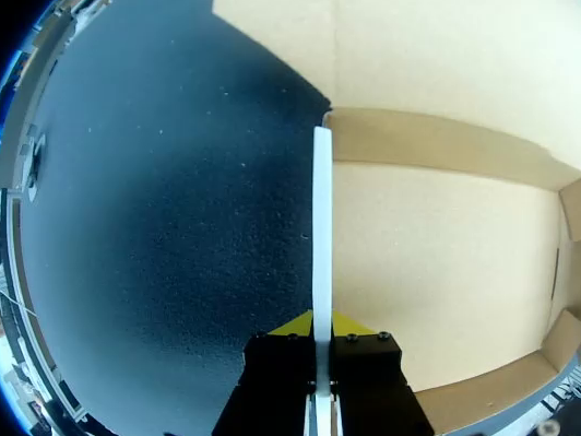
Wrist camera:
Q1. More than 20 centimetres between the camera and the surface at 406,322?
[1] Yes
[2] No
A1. [2] No

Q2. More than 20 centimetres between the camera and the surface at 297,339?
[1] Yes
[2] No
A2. [2] No

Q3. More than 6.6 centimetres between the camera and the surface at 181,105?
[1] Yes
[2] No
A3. [1] Yes

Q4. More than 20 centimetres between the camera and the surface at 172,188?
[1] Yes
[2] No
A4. [2] No

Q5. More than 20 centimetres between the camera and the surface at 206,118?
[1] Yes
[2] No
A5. [2] No

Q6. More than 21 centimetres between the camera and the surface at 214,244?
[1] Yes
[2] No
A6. [2] No

